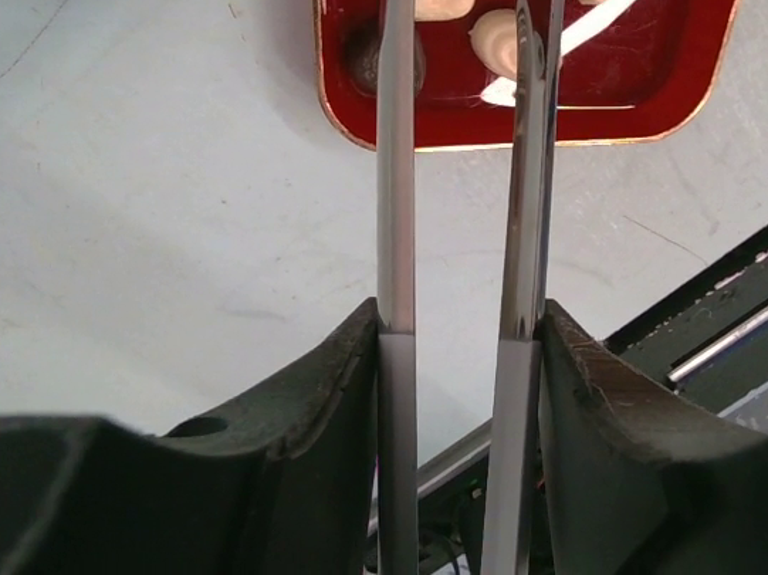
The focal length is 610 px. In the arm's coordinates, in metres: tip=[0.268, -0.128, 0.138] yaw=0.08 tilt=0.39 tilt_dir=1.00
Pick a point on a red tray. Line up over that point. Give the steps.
Red tray: at (636, 78)
Where the gripper would land: (461, 308)
Offset right in the picture: about 0.113 m
Offset up in the picture: about 0.004 m
Picture right, in the arm's axes = (cos(yaw), sin(yaw)) = (cos(0.08), sin(0.08)) = (0.997, 0.080)
Picture up, in the arm's axes = (-sin(yaw), cos(yaw)) = (-0.080, 0.997)
Move = offset right * picture right + offset up * picture up = 0.113 * (0.997, 0.080) + 0.004 * (-0.080, 0.997) = (0.112, 0.013) m
New position = tip + move = (0.268, -0.128) + (0.112, 0.013) = (0.380, -0.115) m
Distance to move = sqrt(0.112^2 + 0.013^2) = 0.113 m
Already lined up (within 0.02 m)? 0.113 >= 0.02, so no
